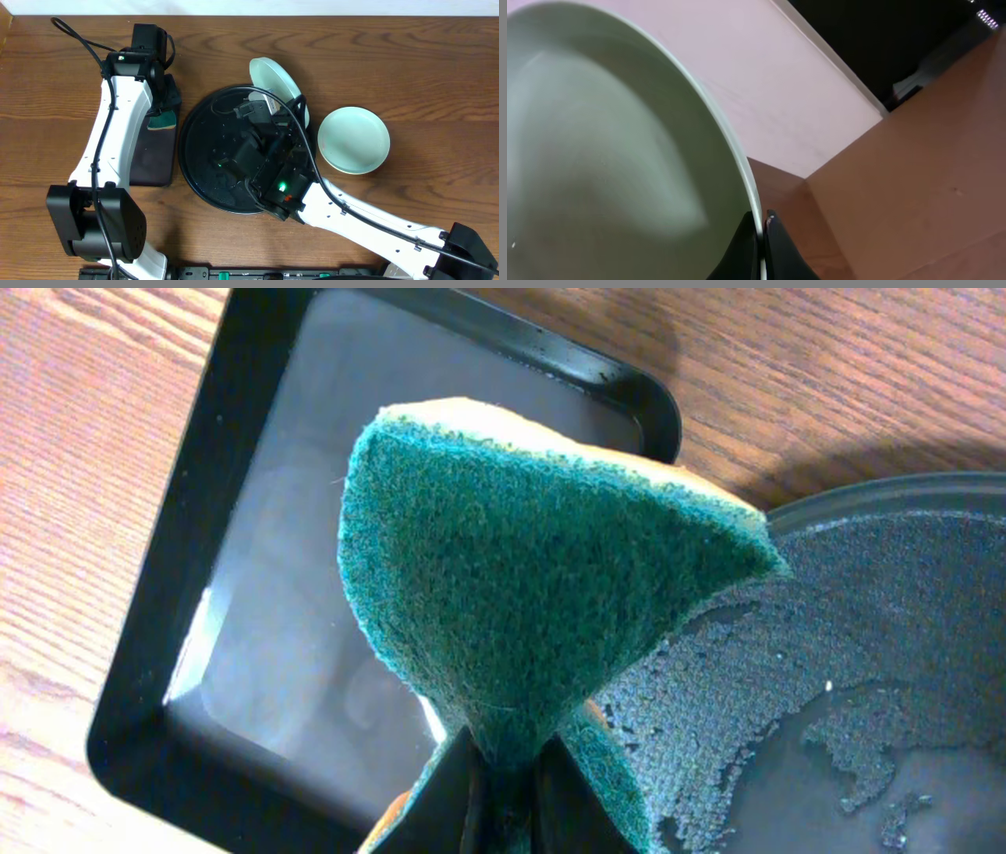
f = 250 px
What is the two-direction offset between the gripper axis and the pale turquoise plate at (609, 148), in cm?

Approximately 7.2 cm to the left and 1.5 cm up.

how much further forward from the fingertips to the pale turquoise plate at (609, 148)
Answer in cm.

The pale turquoise plate at (609, 148) is 4.0 cm ahead.

